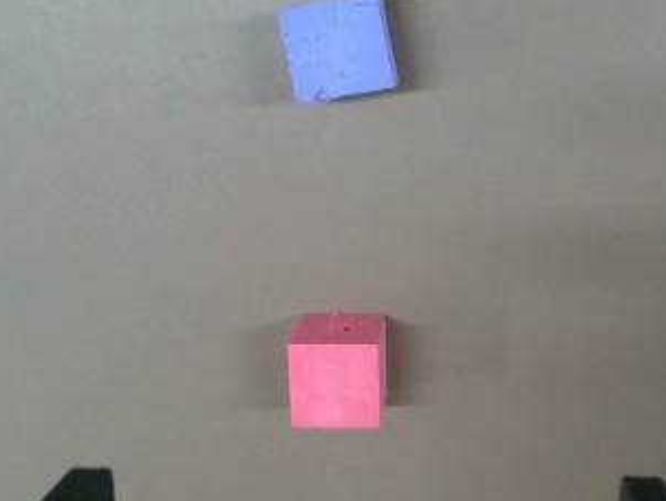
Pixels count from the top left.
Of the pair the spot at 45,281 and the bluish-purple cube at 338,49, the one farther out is the spot at 45,281.
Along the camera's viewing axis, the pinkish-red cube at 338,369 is five hundred sixty-eight millimetres out.
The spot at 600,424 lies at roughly six hundred sixteen millimetres from the camera.
